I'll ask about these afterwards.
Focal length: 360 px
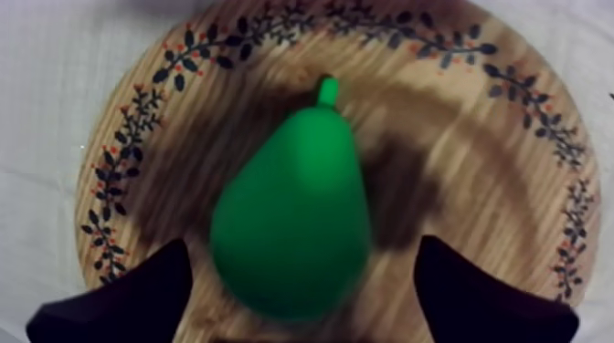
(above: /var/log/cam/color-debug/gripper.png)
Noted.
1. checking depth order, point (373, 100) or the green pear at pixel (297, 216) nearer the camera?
The green pear at pixel (297, 216).
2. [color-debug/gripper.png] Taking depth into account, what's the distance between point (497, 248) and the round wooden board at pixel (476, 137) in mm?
Approximately 63 mm.
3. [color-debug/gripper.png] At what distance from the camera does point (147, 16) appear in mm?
Approximately 143 mm.
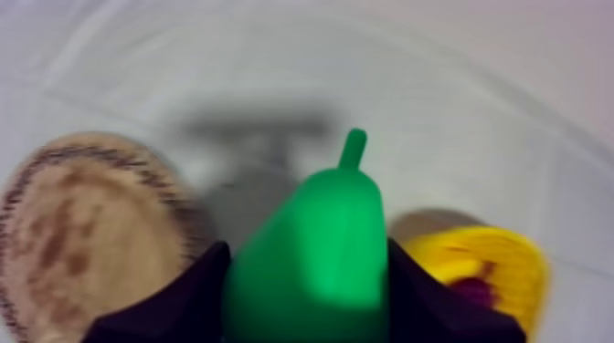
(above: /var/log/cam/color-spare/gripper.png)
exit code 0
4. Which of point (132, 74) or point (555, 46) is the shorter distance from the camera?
Point (132, 74).
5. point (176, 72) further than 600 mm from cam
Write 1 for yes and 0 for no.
0
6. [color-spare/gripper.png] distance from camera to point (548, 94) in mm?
Approximately 447 mm.
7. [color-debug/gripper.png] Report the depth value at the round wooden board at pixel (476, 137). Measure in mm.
Approximately 153 mm.
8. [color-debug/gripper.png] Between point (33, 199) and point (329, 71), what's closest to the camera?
Point (329, 71).
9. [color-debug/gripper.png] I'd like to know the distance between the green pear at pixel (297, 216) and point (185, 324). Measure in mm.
Approximately 124 mm.
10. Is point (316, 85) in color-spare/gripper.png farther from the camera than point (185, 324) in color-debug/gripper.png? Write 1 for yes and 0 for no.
1
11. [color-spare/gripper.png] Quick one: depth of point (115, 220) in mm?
Approximately 333 mm.
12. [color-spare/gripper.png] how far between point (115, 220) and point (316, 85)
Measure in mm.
Approximately 266 mm.
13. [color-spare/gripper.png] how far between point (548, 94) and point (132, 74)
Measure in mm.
Approximately 568 mm.
